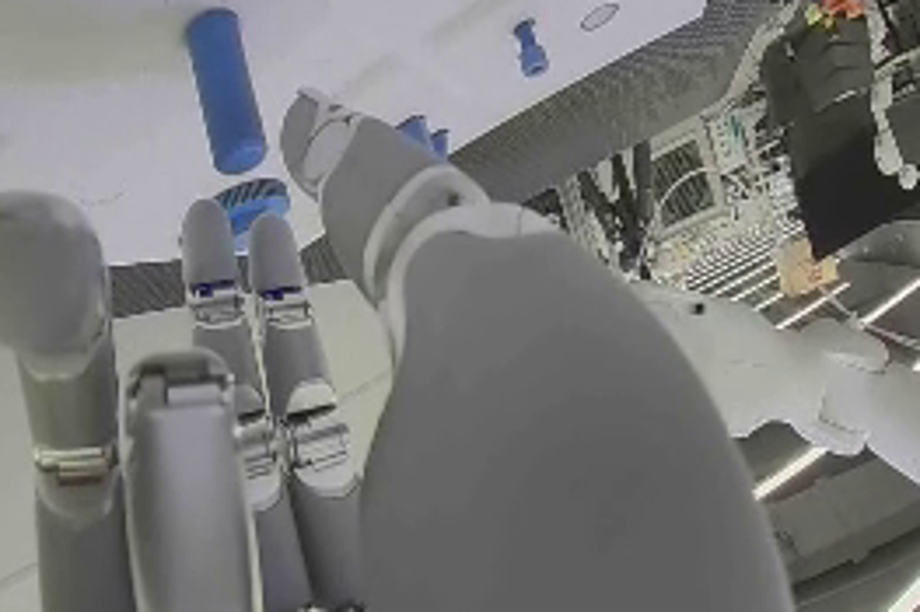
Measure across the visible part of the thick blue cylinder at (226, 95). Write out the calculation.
Real size ≈ 4.5 cm
Edges: (208, 12), (244, 173)
Size in the image = √((244 - 208)² + (173 - 12)²) = 165 px
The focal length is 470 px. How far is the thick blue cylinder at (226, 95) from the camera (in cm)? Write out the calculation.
Distance = focal length × real size / size in the image = 470 × 4.5 / 165 = 12.8 cm
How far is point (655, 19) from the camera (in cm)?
25.0
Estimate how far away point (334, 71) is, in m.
0.196
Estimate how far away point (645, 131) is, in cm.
55.1
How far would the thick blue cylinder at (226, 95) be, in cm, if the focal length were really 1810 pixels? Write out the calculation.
Distance = focal length × real size / size in the image = 1810 × 4.5 / 165 = 49.4 cm
